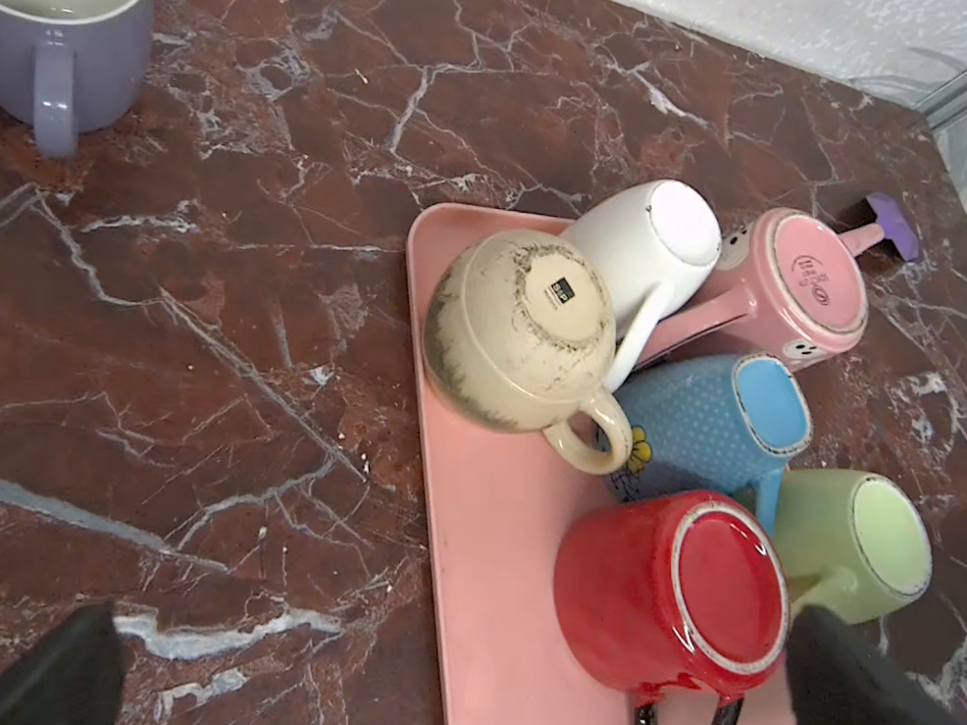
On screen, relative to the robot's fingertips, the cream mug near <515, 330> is higher.
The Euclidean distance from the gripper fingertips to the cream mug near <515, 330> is 226 millimeters.
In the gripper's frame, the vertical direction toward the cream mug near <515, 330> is down.
